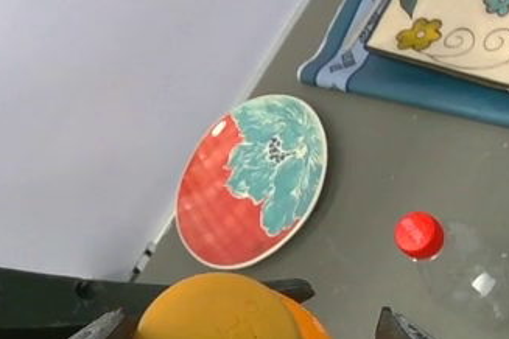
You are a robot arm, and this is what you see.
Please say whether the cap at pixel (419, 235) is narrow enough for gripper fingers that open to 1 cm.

No.

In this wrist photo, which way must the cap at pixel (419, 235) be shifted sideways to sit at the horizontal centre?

Left.

